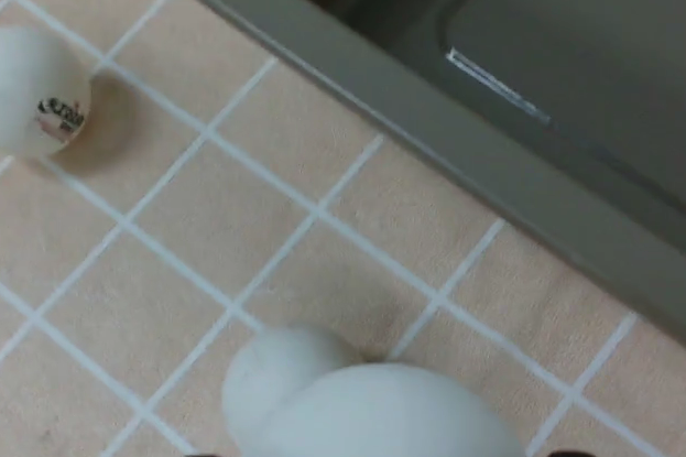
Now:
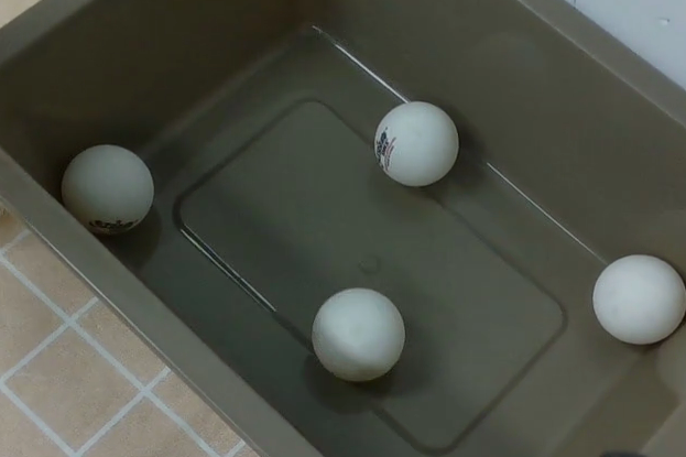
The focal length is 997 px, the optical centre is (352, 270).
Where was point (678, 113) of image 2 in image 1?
out of view
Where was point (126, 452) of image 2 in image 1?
[426, 391]
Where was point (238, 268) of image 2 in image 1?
[547, 104]
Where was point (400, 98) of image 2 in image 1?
out of view
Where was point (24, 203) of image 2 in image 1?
[243, 7]
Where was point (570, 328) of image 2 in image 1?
out of view
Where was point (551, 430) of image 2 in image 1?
out of view
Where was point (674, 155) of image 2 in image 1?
out of view
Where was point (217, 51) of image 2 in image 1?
out of view
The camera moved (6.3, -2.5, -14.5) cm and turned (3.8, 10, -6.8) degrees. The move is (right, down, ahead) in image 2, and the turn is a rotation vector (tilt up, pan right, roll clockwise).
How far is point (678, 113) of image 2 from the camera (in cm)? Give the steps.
Match in image 1: out of view, so can't triangulate
Depth ≈ 41.0 cm
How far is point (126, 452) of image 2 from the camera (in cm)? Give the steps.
Match in image 1: (426, 391)
Lens distortion: small
With the camera's turn undone = (426, 391) rotated by (-3.8, -10, 6.8) degrees = (233, 457)
Parallax in x = 233 − 126 = 107 px
Pixels from centre = 233 − 352 = -119 px
Depth = (focal length × move right − pixels from centre × move ahead) / parallax = (997 × 6.3 − (-119) × (-14.5)) / 107 = (6281.1 − 1725.5) / 107 = 4555.6 / 107 = 42.6 cm
